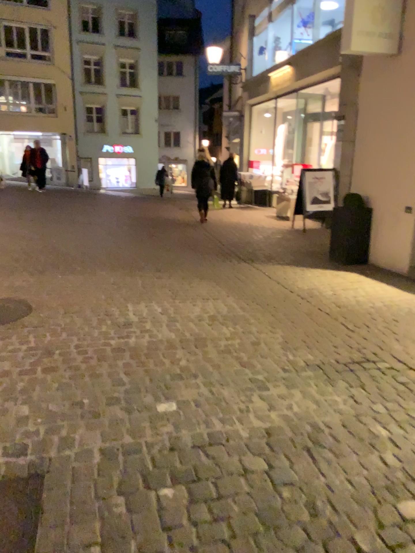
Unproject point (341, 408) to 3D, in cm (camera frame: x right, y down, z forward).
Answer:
(72, 73, 242)

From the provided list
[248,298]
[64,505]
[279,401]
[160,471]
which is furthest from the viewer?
[248,298]

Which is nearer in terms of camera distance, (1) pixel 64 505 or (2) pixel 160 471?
(1) pixel 64 505

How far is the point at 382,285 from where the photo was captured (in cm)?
487

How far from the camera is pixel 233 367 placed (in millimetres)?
2857

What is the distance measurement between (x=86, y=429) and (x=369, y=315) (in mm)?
2726

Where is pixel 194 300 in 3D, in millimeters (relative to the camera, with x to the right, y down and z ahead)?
(-110, 273, 4156)

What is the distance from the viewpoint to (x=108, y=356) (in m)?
2.94

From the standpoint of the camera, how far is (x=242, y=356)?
3025 millimetres

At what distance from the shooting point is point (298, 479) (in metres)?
1.84

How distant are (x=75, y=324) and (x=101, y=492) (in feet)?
6.19

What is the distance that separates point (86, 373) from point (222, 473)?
1.16 metres

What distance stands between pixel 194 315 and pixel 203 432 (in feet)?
5.53

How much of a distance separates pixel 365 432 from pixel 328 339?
1228mm

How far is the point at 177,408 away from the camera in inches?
92.4

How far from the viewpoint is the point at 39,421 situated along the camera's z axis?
2.20 metres

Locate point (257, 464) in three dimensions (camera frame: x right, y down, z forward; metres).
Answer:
(0.21, 0.82, 1.92)

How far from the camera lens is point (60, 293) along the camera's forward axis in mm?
4117

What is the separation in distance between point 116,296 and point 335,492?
2.78 m

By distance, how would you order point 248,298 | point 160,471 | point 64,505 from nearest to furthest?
point 64,505 → point 160,471 → point 248,298

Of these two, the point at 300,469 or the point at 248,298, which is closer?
the point at 300,469

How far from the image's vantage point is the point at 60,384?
2557 millimetres
